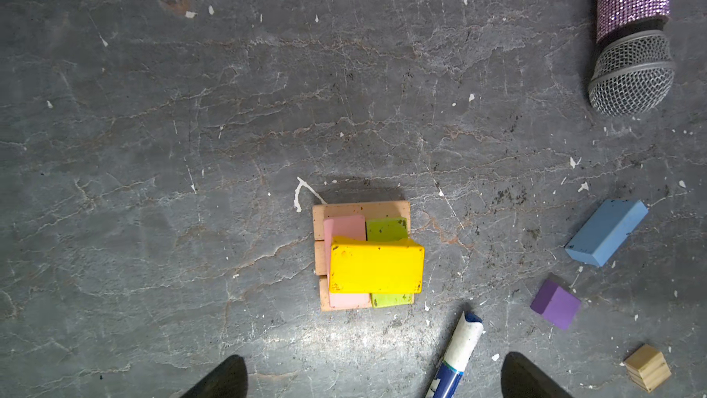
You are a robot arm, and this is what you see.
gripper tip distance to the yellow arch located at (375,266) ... 69 millimeters
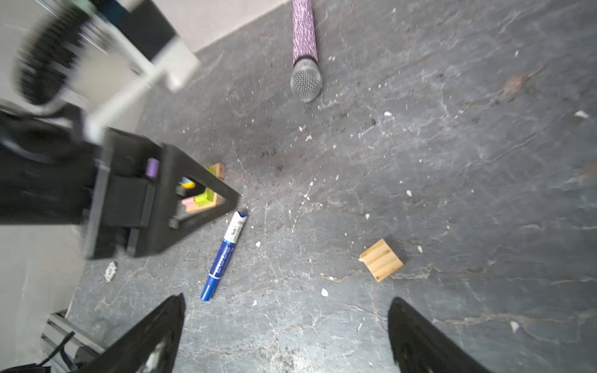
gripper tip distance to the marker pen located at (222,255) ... 237 millimeters
